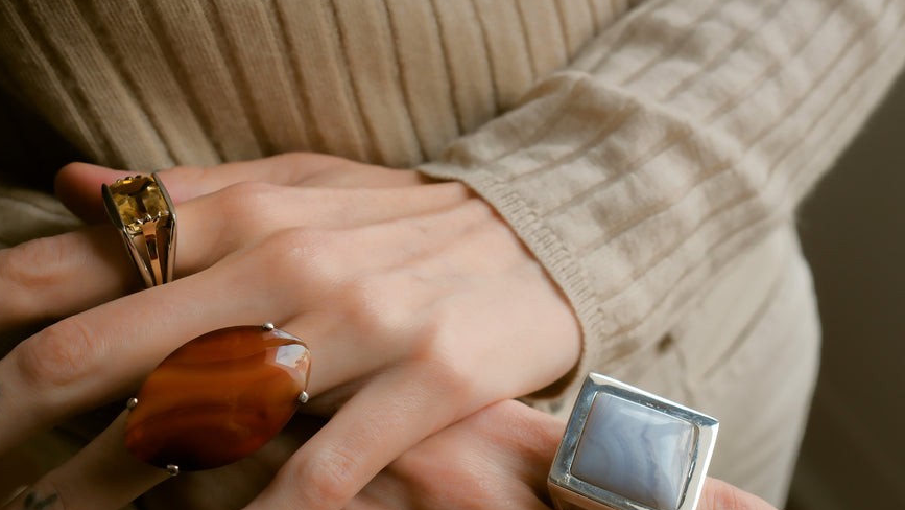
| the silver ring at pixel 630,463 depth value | 209 mm |
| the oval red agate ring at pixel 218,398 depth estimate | 213 mm |
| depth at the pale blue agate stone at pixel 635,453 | 210 mm |
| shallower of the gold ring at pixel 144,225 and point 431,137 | the gold ring at pixel 144,225 |
